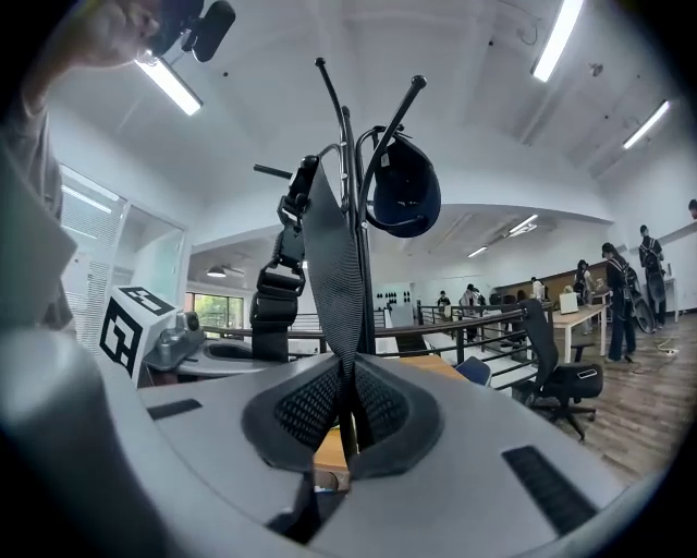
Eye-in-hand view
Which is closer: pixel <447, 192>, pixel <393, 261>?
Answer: Pretty sure it's pixel <447, 192>.
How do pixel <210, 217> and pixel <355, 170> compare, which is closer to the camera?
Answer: pixel <355, 170>
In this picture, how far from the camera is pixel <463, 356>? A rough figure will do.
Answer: It's roughly 4 feet from the lens.
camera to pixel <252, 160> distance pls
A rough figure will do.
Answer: Pixel <252, 160> sits about 7 feet away.
